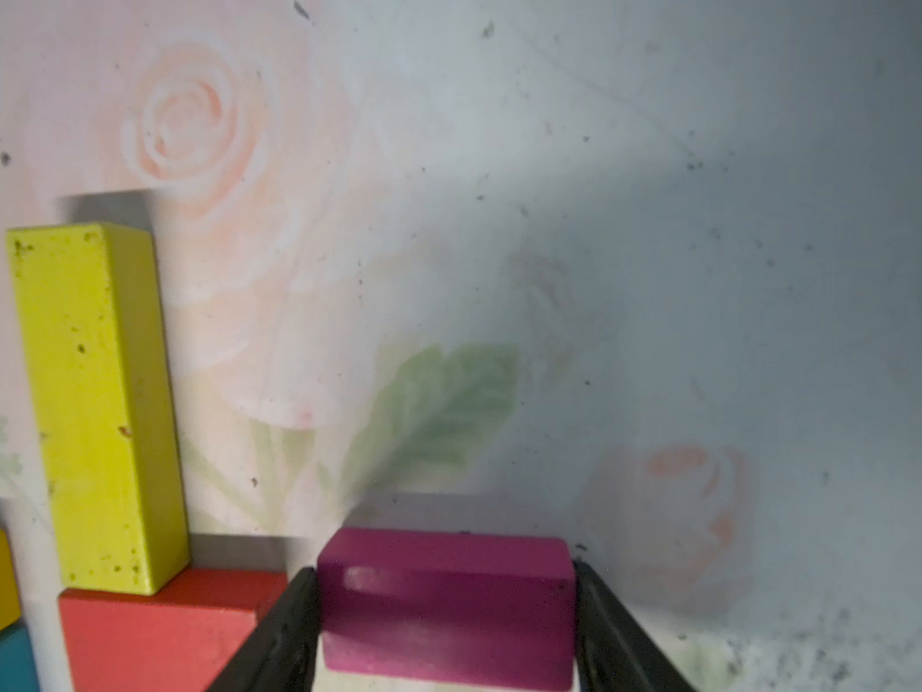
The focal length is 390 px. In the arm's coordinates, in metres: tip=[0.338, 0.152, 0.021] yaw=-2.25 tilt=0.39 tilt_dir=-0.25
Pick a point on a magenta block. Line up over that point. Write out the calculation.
Magenta block: pixel (446, 605)
Where the gripper would land: (432, 575)
Offset right in the image ≈ 0.005 m
Offset up in the image ≈ -0.001 m
Image right, in the arm's axes = (cos(yaw), sin(yaw)) = (cos(-2.25), sin(-2.25)) = (-0.628, -0.778)
Image up, in the arm's axes = (-sin(yaw), cos(yaw)) = (0.778, -0.628)
Move = offset right * image right + offset up * image up = 0.005 * (-0.628, -0.778) + (-0.001) * (0.778, -0.628) = (-0.004, -0.003) m
New position = tip + move = (0.338, 0.152) + (-0.004, -0.003) = (0.334, 0.149) m
Length of the move = sqrt((-0.004)^2 + (-0.003)^2) = 0.005 m
Lined up to begin with (within 0.02 m)? 0.005 < 0.02, so yes
